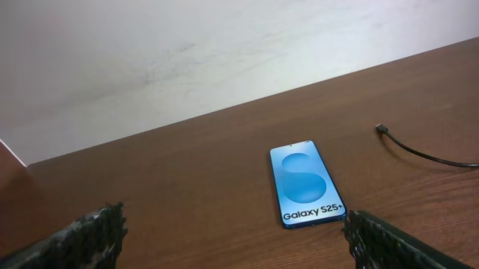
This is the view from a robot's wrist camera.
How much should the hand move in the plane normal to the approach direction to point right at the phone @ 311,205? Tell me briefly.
Move 0.087 metres right and 0.131 metres down.
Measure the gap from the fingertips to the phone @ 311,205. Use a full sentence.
From the end effector fingertips to the phone @ 311,205 it is 0.220 metres.
